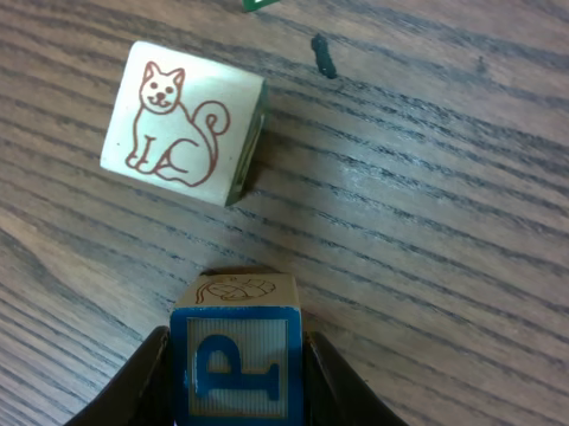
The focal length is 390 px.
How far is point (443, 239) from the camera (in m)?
0.108
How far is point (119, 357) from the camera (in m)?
0.122
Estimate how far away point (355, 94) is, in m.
0.108
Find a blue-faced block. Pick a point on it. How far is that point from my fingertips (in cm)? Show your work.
Where the fingertips would meet: pixel (237, 352), depth ≈ 9.5 cm
Blue-faced block: pixel (235, 318), depth ≈ 8.5 cm
Ahead = object depth - fingertip depth = 8.5 - 9.5 = -1.0 cm
Right of the fingertips ≈ 0.0 cm
Down from the fingertips ≈ -1.1 cm
Straight-line distance = sqrt(ahead^2 + right^2 + down^2) = sqrt((-1.0)^2 + 0.0^2 + (-1.1)^2) = 1.5 cm
